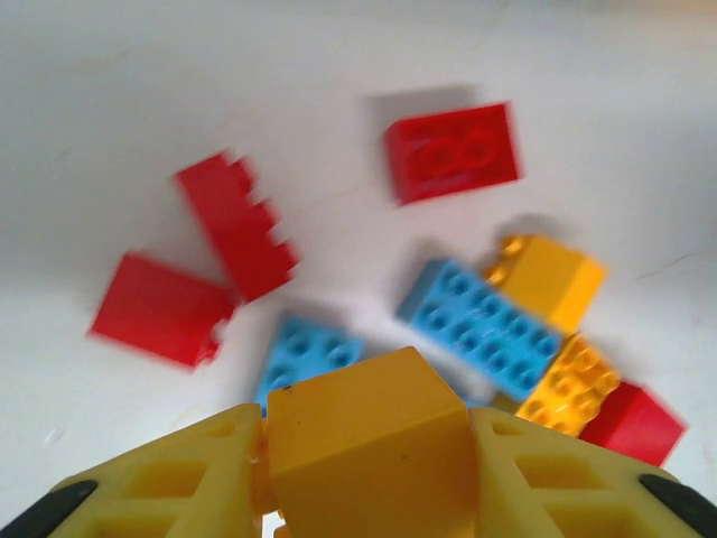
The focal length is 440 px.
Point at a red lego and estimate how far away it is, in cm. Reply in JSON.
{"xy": [449, 151], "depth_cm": 17.1}
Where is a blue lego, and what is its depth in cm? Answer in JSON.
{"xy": [452, 307], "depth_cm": 17.5}
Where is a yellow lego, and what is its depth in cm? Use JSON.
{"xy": [549, 279], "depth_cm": 17.8}
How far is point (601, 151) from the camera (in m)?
0.212
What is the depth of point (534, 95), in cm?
20.2
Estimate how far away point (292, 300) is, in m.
0.179
